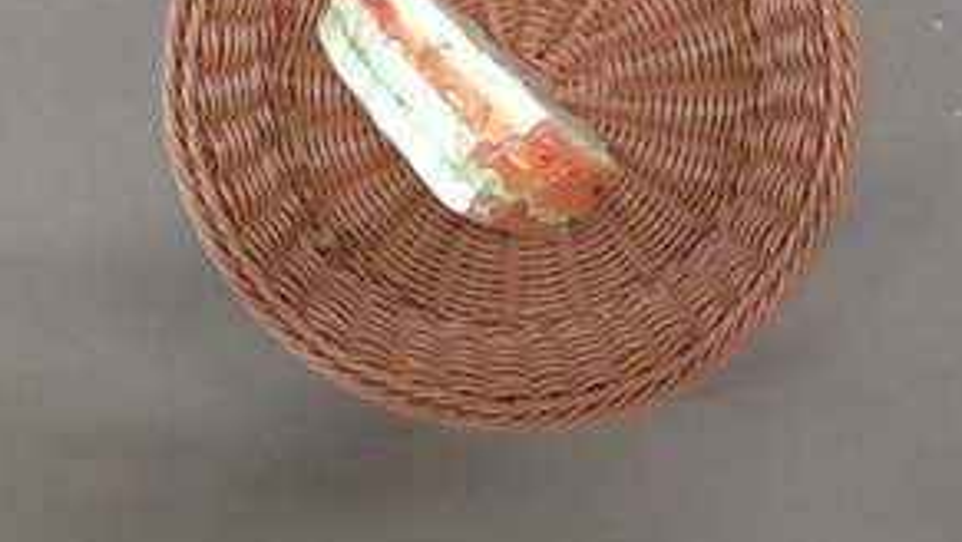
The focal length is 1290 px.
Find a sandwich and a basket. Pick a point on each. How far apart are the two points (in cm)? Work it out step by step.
Sandwich: at (461, 90), depth ≈ 48.8 cm
Basket: at (305, 232), depth ≈ 58.9 cm
Difference in the image plane ≈ 9.2 cm
Depth difference = 58.9 - 48.8 = 10.1 cm
Straight-line distance = √(difference in the image plane² + depth difference²) = √(9.2² + 10.1²) = 13.7 cm
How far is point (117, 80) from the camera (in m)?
0.592
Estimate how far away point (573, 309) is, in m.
0.598
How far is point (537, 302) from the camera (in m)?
0.601
